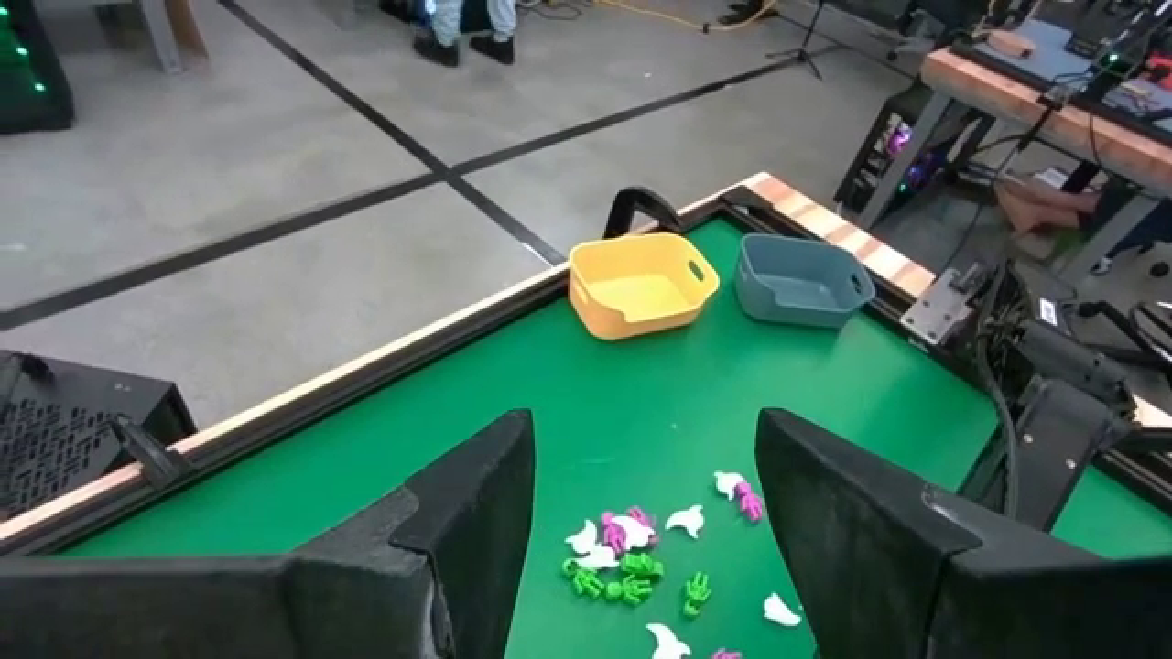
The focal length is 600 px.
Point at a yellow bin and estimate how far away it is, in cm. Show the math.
Position in the image: (645, 282)
Edge pixels: (569, 296), (716, 273)
Size in pixels = sqrt((716 - 569)^2 + (296 - 273)^2) = 149 px
True size ≈ 17.0 cm
Depth = focal length * true size / size in pixels = 600 * 17.0 / 149 = 68.5 cm
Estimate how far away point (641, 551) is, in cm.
48.1
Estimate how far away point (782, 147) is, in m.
3.293
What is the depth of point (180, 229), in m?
1.966
